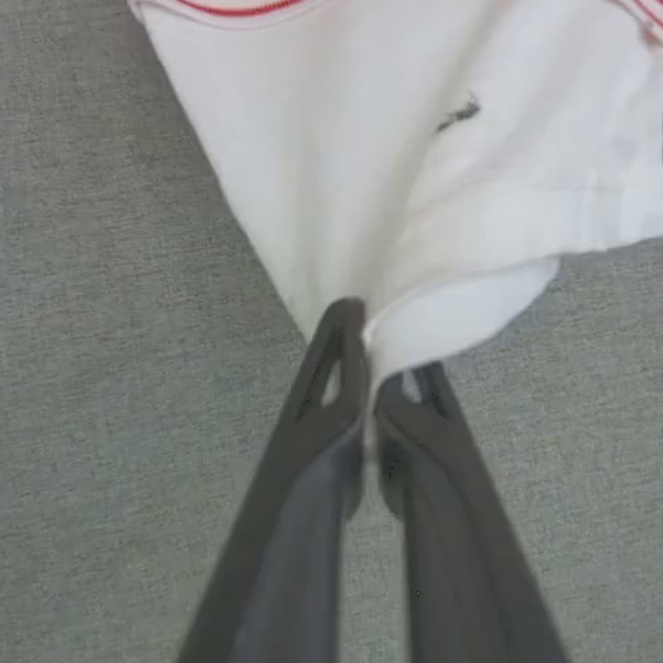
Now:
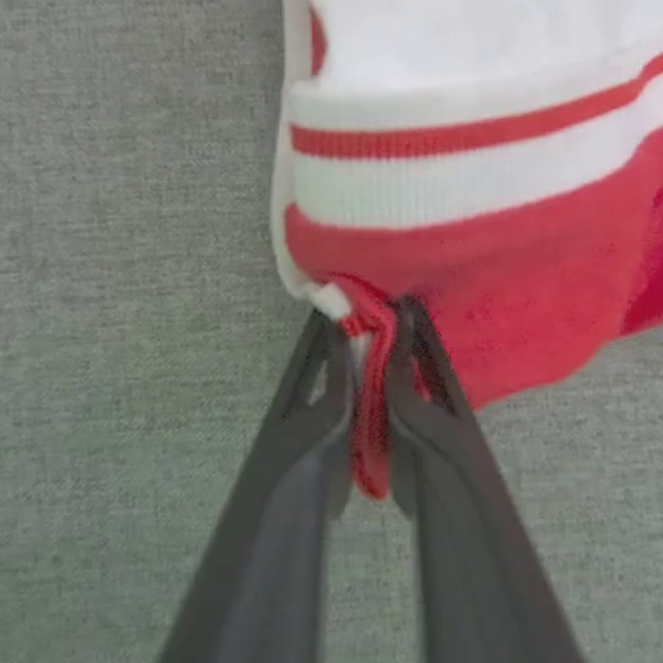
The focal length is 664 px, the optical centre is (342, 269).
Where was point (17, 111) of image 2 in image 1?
[120, 67]
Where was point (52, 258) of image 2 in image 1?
[155, 154]
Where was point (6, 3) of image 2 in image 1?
[103, 2]
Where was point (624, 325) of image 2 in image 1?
hidden
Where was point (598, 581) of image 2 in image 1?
[521, 321]
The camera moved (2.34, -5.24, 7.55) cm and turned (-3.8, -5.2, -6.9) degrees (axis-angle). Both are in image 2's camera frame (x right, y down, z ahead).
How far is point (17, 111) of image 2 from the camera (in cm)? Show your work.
In image 1: (120, 67)
Lens distortion: small
With the camera's turn undone = (120, 67) rotated by (3.8, 5.2, 6.9) degrees = (209, 2)
Shift in x = 209 - 17 = 192 px
Pixels from centre = 209 - 342 = -133 px
Depth = (focal length * move right - pixels from centre * move ahead) / shift = (664 * 2.34 - (-133) * 7.55) / 192 = (1553.76 - (-1004.15)) / 192 = 2557.91 / 192 = 13.3 cm
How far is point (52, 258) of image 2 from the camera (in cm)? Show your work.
In image 1: (155, 154)
Lens distortion: small
With the camera's turn undone = (155, 154) rotated by (3.8, 5.2, 6.9) degrees = (234, 93)
Shift in x = 234 - 52 = 182 px
Pixels from centre = 234 - 342 = -108 px
Depth = (focal length * move right - pixels from centre * move ahead) / shift = (664 * 2.34 - (-108) * 7.55) / 182 = (1553.76 - (-815.4)) / 182 = 2369.16 / 182 = 13.0 cm
